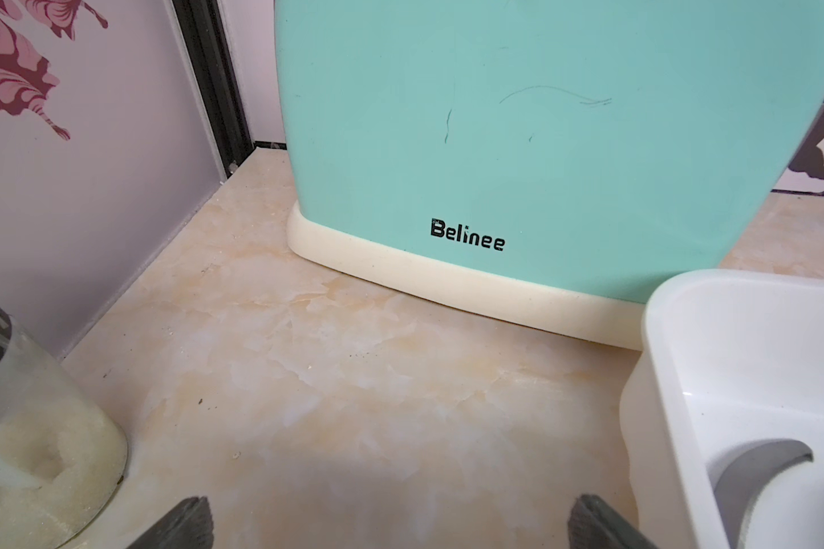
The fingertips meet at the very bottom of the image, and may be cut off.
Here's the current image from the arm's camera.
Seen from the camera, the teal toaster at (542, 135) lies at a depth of 169mm.
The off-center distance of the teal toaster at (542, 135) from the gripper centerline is 69mm right.
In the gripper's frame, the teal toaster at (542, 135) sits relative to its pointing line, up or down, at 73mm up.
